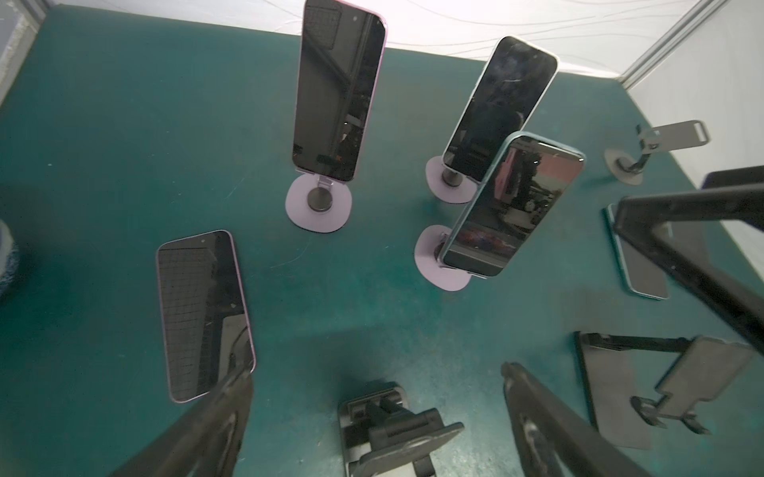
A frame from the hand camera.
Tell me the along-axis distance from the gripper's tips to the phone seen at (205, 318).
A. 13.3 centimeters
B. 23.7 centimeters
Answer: A.
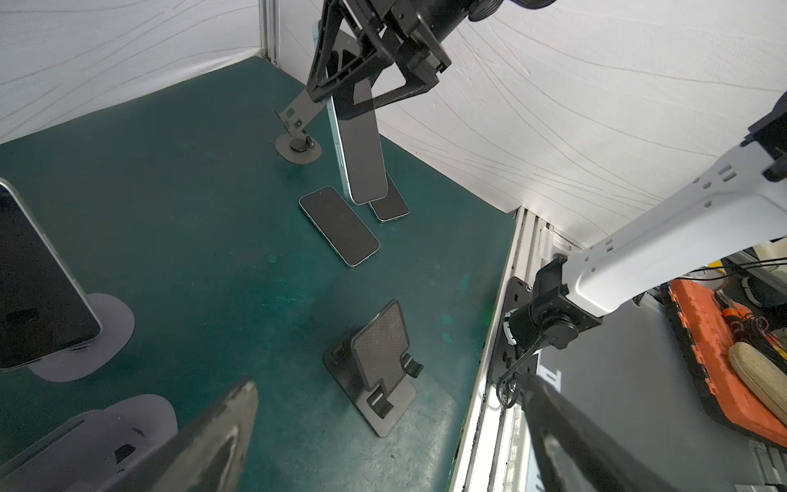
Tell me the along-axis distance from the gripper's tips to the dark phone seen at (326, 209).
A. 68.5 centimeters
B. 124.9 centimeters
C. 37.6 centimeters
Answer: C.
